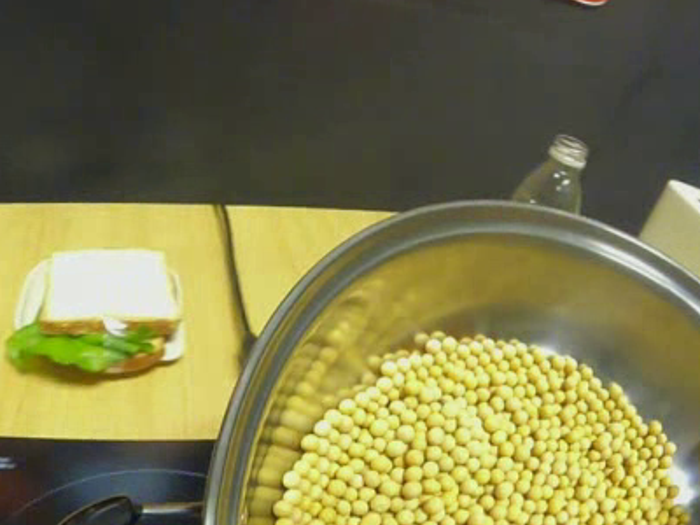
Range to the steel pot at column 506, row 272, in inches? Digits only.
9.8
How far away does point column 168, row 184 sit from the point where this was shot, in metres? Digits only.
0.639
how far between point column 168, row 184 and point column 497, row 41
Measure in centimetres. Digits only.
45.3
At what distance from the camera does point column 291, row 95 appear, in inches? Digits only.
23.6
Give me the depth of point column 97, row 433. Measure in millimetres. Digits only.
338
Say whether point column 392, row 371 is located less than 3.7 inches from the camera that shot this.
no
